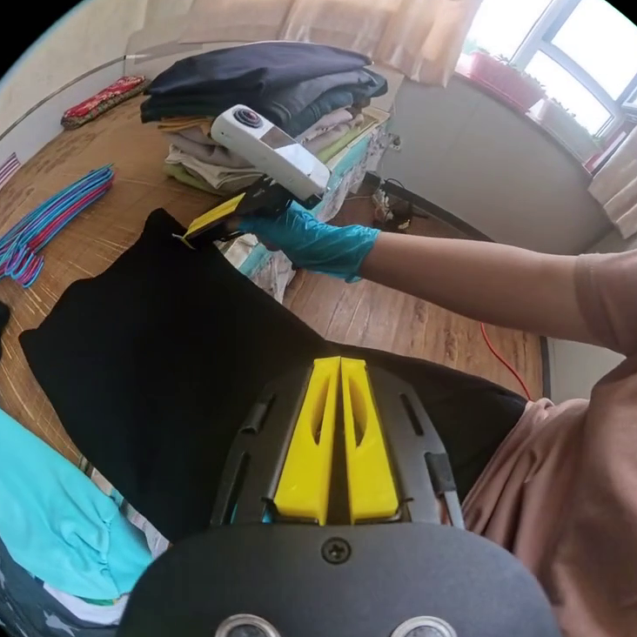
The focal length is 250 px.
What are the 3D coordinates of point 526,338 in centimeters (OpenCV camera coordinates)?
(131.4, 7.4, 120.7)

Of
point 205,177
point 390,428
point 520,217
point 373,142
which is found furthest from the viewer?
point 520,217

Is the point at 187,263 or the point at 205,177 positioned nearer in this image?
the point at 187,263

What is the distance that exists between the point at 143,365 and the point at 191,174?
41.8cm

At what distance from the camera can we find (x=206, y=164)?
43.2cm

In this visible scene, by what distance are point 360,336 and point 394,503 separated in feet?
3.15

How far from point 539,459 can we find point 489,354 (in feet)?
3.87

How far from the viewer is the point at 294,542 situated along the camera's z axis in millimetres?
40

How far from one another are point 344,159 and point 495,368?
3.887 feet

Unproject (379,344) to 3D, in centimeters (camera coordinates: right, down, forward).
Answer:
(25.5, 10.3, 99.6)

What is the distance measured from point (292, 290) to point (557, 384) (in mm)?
1553

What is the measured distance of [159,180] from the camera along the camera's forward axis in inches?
19.49

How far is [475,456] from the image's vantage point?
187 mm

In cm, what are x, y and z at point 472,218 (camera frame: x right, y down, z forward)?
(102.9, -73.0, 144.1)

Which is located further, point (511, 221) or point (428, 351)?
point (511, 221)

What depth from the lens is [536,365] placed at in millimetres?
1117

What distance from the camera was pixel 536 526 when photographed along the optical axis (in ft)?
0.33

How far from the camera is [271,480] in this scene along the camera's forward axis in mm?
61

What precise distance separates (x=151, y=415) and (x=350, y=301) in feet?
3.03

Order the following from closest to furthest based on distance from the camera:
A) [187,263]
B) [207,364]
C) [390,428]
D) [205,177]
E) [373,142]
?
[390,428] → [207,364] → [187,263] → [205,177] → [373,142]

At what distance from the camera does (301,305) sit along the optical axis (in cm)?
102.4

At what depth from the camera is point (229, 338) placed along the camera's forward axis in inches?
11.83

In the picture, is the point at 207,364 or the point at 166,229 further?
the point at 166,229
